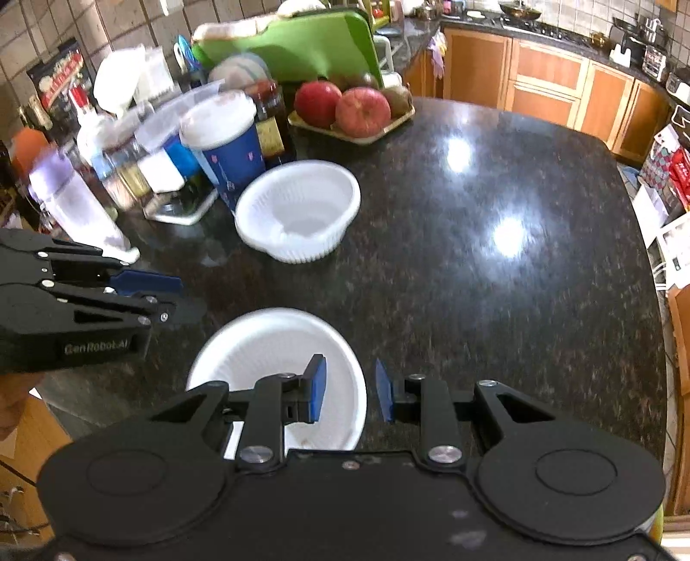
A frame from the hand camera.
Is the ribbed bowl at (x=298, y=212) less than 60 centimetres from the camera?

yes

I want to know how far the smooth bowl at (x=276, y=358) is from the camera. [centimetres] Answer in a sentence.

In this image, the depth of the smooth bowl at (x=276, y=358) is roughly 20.5 centimetres.

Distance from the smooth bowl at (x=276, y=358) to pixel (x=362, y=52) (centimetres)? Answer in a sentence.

The smooth bowl at (x=276, y=358) lies at a distance from pixel (x=362, y=52) of about 58.8 centimetres.

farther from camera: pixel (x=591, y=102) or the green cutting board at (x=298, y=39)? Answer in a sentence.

Given pixel (x=591, y=102) and the green cutting board at (x=298, y=39), the farther one from the lens is pixel (x=591, y=102).

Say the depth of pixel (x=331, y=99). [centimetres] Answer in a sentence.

The camera sees pixel (x=331, y=99) at a depth of 45.1 centimetres.

